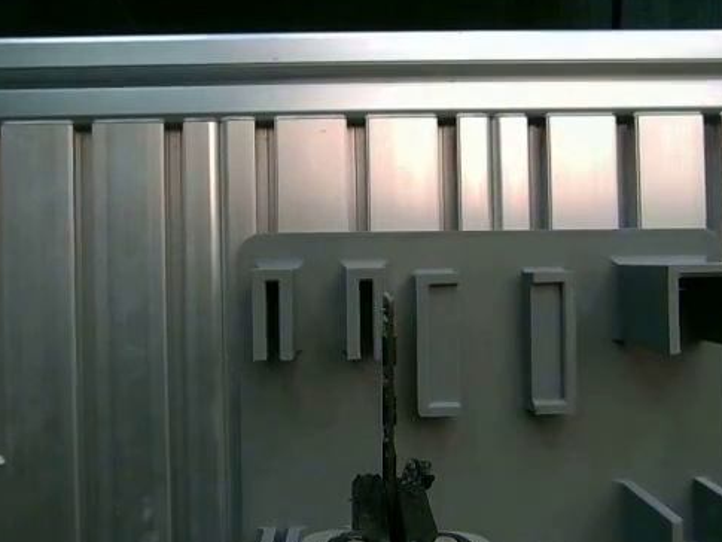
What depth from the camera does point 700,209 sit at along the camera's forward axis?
0.262 meters

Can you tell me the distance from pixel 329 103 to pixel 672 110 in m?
0.153

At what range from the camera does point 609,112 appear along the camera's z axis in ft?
0.858

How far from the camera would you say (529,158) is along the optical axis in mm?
262

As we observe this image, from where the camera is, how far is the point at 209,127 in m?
0.253

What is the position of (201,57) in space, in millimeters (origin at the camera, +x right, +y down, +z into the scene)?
(-69, -93, 251)

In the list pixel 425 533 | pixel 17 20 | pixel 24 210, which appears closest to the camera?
pixel 425 533

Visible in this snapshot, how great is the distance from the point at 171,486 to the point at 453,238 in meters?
0.161

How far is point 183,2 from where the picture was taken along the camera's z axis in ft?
3.457

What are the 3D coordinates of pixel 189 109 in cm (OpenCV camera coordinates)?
(-7.4, -7.0, 25.2)

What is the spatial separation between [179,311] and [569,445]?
17.7 centimetres

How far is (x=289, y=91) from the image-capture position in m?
0.253

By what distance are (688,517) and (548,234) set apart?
13.6 cm

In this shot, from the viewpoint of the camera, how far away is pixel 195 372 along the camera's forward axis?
0.254 metres

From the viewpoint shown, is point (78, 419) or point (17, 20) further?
point (17, 20)

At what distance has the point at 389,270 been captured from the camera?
0.249m

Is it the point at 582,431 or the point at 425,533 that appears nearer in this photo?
the point at 425,533

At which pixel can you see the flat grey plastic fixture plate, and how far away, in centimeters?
(320, 451), 25.2 centimeters
